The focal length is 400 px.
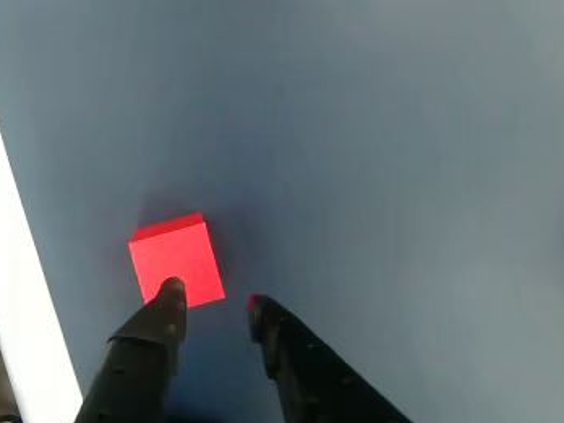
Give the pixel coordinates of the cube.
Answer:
[175, 256]

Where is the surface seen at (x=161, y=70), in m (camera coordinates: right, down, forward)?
(-0.062, -0.073, 0.195)

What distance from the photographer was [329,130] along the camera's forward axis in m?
0.23

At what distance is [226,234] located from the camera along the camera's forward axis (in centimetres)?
21.7

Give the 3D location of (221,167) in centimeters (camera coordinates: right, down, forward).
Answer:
(-3.3, -2.3, 21.1)

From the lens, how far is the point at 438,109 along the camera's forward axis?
240 millimetres

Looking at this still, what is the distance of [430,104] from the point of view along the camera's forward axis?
0.24 metres

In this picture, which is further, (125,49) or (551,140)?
(551,140)

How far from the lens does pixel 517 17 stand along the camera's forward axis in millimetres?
244

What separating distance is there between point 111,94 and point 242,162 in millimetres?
78

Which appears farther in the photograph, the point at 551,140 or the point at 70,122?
the point at 551,140

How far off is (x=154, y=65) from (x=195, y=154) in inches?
2.02

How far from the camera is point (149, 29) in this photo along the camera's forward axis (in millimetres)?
190

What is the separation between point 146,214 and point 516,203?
203mm

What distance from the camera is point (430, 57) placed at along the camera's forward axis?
23.4 centimetres

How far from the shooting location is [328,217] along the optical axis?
23.2cm

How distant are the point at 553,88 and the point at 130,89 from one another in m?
0.23
